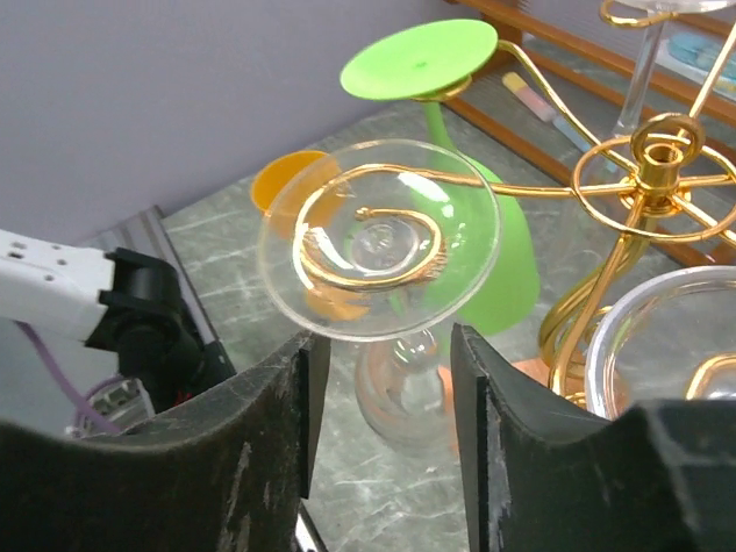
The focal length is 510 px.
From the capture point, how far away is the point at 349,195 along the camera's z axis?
159mm

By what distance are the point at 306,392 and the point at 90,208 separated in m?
0.689

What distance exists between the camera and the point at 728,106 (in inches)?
16.82

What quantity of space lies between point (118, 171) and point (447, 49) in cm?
58.0

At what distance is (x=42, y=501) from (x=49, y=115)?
0.690 m

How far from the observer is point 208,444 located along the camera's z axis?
6.6cm

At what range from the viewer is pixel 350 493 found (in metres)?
0.437

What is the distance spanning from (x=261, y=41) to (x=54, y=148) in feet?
0.930

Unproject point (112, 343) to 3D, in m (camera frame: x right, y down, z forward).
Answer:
(-0.211, 0.056, 0.436)

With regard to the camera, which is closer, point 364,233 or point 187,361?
point 364,233

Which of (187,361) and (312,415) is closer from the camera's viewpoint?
(312,415)

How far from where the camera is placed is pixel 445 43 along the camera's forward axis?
0.786ft

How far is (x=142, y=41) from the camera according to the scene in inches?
23.76

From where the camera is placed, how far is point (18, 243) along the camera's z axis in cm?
40.0

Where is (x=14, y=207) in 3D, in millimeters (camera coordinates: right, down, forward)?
(-433, -84, 653)

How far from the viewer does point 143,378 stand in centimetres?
47.3

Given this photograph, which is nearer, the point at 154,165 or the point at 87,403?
the point at 87,403

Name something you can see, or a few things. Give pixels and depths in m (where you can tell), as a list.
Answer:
- wine glass (379, 236)
- rack (658, 155): 0.165 m
